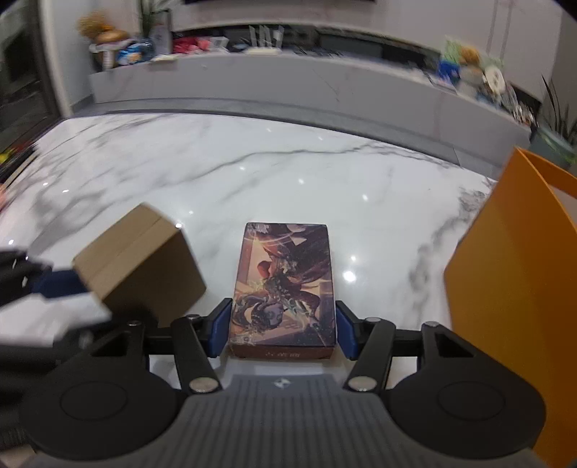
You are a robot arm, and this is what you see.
The picture box seen at (285, 288) has a depth from the camera of 14 centimetres.
The picture box seen at (285, 288) lies at a distance from the orange bin seen at (512, 288) of about 12 centimetres.
The orange bin seen at (512, 288) is at a depth of 9 centimetres.
Measured from the camera, pixel (114, 123) is 39 centimetres away.
Pixel (358, 219) is more remote from the camera than pixel (335, 287) by 5 centimetres.
